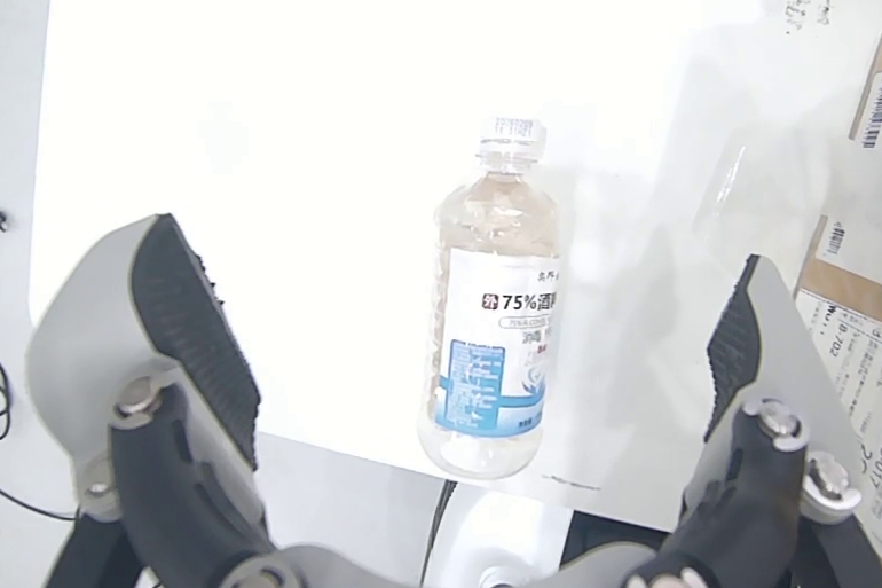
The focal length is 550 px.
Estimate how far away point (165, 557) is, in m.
0.07
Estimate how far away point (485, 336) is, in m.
0.26
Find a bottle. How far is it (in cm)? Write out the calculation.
Position in the image: (496, 285)
Opposite edges: (478, 478), (508, 117)
Size in the image = √((508 - 478)² + (478 - 117)²) = 362 px
Physical size ≈ 17.8 cm
Depth = focal length · physical size / size in the image = 550 · 17.8 / 362 = 27.0 cm
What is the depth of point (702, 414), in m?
0.33
